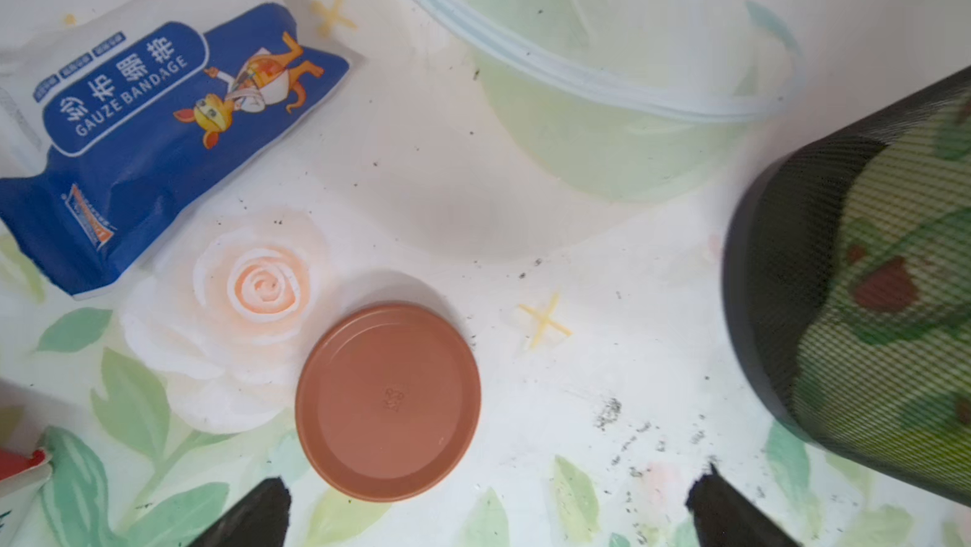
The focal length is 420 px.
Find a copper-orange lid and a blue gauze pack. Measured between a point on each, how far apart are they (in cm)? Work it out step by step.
Copper-orange lid: at (387, 396), depth ≈ 18.3 cm
Blue gauze pack: at (135, 107), depth ≈ 15.7 cm
Difference across the image ≈ 14.1 cm
Depth difference = 18.3 − 15.7 = 2.6 cm
Distance = √(difference across the image² + depth difference²) = √(14.1² + 2.6²) = 14.3 cm
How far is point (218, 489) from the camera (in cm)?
17.9
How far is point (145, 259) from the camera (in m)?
0.182
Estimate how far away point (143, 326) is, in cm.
18.0
